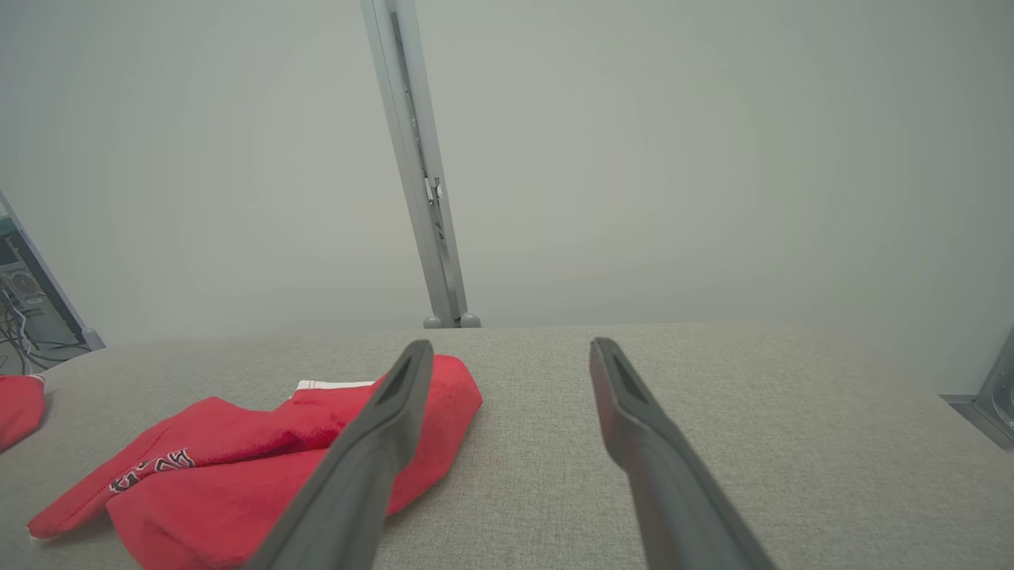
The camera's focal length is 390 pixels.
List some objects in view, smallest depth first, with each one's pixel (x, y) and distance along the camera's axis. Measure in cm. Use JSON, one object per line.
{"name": "red cloth", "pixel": [203, 487], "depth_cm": 21.7}
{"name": "metal frame post", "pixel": [394, 36], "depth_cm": 57.1}

